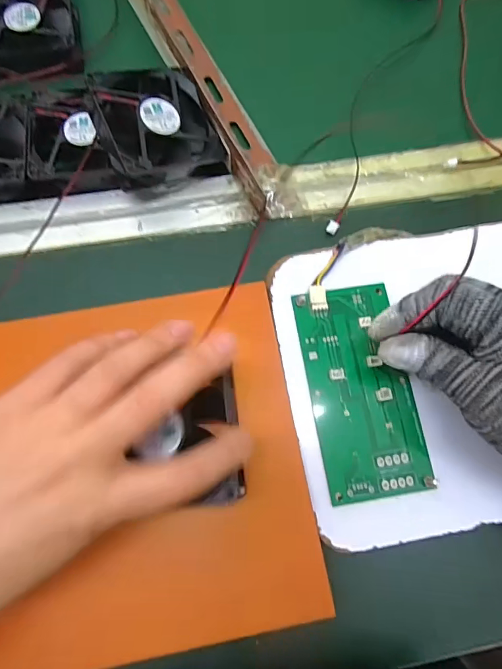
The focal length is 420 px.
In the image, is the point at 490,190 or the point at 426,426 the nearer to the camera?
the point at 426,426

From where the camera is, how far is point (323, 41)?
51.8 centimetres

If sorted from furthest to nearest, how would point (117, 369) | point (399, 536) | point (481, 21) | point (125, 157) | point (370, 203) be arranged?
point (481, 21)
point (370, 203)
point (125, 157)
point (399, 536)
point (117, 369)

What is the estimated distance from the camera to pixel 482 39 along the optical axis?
48.0 centimetres

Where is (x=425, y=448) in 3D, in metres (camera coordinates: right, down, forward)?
(0.108, 0.071, 0.264)

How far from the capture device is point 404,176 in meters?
0.34

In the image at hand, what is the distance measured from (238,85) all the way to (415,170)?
0.31m

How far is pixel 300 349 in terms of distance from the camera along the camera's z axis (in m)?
0.28

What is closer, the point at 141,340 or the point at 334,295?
the point at 141,340

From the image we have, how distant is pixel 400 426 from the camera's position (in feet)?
0.87

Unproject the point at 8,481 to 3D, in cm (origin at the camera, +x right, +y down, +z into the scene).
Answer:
(-9.5, 5.7, 16.6)

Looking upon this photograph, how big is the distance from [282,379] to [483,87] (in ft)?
1.55

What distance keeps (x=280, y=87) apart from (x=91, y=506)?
54.3cm

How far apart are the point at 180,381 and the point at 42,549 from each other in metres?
0.08

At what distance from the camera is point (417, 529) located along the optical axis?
25.1 cm

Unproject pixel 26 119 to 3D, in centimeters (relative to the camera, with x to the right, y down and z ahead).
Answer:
(-17.1, -16.4, 32.4)

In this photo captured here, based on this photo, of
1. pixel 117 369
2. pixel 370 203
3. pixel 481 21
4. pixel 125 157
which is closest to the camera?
pixel 117 369

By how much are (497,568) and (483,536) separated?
0.067 feet

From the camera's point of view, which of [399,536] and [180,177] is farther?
[180,177]

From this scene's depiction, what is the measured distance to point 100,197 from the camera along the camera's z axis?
323 mm

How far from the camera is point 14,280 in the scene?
0.28m

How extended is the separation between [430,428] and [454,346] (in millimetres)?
65

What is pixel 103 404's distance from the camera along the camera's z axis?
17.6 cm
